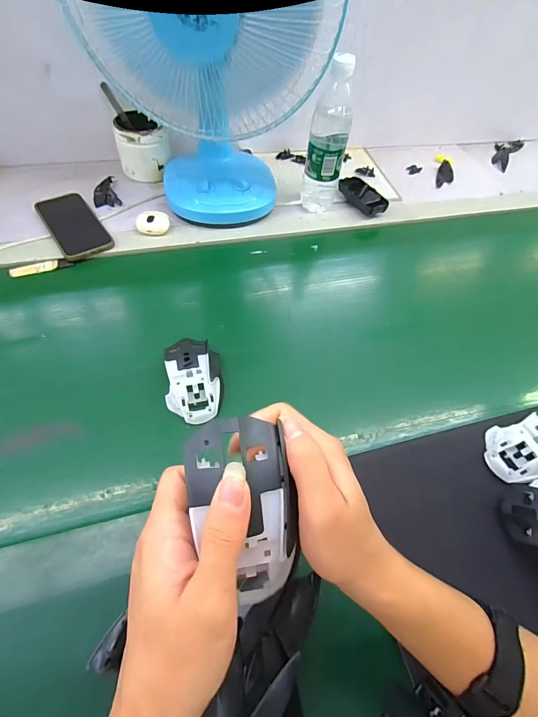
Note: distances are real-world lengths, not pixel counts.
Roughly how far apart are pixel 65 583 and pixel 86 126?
773mm

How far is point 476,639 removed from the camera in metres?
0.22

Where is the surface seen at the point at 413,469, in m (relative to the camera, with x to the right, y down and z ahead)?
(0.167, 0.128, 0.407)

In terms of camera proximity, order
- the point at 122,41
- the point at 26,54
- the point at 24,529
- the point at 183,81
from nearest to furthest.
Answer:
the point at 24,529
the point at 122,41
the point at 183,81
the point at 26,54

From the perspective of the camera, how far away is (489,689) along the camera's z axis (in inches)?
8.50

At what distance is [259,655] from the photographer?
0.970ft

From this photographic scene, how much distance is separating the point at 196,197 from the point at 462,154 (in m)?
0.67

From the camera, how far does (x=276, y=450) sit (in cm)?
21.0

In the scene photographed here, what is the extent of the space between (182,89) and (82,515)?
592 millimetres

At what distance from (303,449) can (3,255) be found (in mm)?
595

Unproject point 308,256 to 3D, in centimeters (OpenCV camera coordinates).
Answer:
(9.4, -23.9, 82.8)

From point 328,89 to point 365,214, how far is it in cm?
20.7

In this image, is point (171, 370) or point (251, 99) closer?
point (171, 370)

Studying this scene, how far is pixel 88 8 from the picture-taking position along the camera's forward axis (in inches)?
17.08

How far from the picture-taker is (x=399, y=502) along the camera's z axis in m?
0.40

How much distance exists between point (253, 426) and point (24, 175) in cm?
75.2

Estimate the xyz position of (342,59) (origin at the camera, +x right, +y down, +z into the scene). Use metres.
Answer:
(0.103, -0.416, 0.490)

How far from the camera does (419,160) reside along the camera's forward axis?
80.1 centimetres

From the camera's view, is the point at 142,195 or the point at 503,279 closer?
the point at 142,195

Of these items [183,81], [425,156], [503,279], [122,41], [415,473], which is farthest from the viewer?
[503,279]

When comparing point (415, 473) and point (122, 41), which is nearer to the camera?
point (415, 473)

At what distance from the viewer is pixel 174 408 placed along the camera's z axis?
41.2 centimetres

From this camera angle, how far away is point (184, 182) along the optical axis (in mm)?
604
